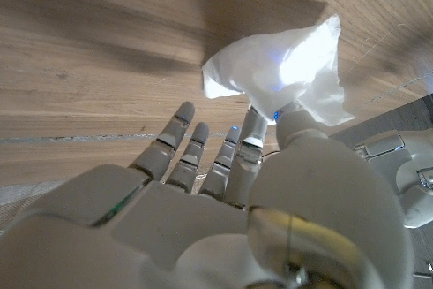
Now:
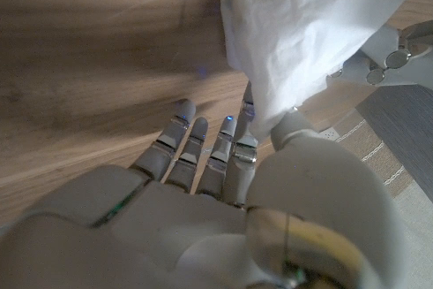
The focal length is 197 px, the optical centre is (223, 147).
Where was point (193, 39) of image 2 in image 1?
[171, 71]
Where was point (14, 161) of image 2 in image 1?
[43, 106]
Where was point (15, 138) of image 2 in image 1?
[51, 94]
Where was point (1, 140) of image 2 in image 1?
[44, 93]
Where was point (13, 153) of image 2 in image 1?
[45, 101]
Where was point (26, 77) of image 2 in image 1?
[75, 69]
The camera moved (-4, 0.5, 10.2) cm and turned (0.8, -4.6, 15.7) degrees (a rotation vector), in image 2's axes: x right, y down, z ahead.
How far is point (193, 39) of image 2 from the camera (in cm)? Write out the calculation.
Same point in image 1: (171, 71)
Lens distortion: small, but non-square pixels can throw off triangulation
Depth ≈ 13.0 cm
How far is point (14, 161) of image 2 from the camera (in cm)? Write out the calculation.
Same point in image 1: (43, 106)
Lens distortion: small
With the camera's turn undone = (43, 106) rotated by (-0.8, 4.6, -15.7) degrees = (67, 156)
Disparity in x = 67 - 14 = 53 px
Pixels from centre = 67 - 223 = -156 px
Depth = (focal length * move right - pixels from centre * move ahead) / disparity = (197 * (-4) - (-156) * 10.2) / 53 = (-788 - (-1591.2)) / 53 = 803.2 / 53 = 15.2 cm
